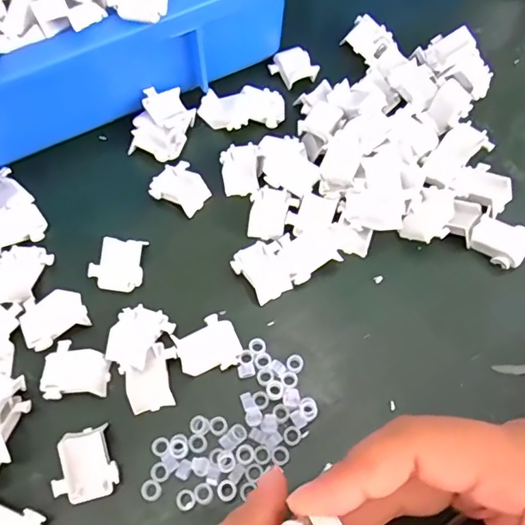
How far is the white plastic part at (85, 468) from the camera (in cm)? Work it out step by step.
Opposite edges: (71, 432), (88, 501)
Physical size ≈ 3.4 cm
Apparent size = sqrt((88 - 71)^2 + (501 - 432)^2) = 71 px
Focal length ≈ 510 px
Depth = focal length * physical size / apparent size = 510 * 3.4 / 71 = 24.4 cm
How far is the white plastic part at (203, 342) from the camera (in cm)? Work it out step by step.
Opposite edges: (178, 357), (235, 331)
Physical size ≈ 3.4 cm
Apparent size = sqrt((235 - 178)^2 + (357 - 331)^2) = 63 px
Depth = focal length * physical size / apparent size = 510 * 3.4 / 63 = 27.5 cm
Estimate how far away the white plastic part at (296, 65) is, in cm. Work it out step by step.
Opposite edges: (270, 73), (310, 59)
Physical size ≈ 3.0 cm
Apparent size = sqrt((310 - 270)^2 + (73 - 59)^2) = 42 px
Depth = focal length * physical size / apparent size = 510 * 3.0 / 42 = 36.4 cm
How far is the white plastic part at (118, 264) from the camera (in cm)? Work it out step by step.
Opposite edges: (88, 265), (143, 274)
Physical size ≈ 3.2 cm
Apparent size = sqrt((143 - 88)^2 + (274 - 265)^2) = 56 px
Depth = focal length * physical size / apparent size = 510 * 3.2 / 56 = 29.1 cm
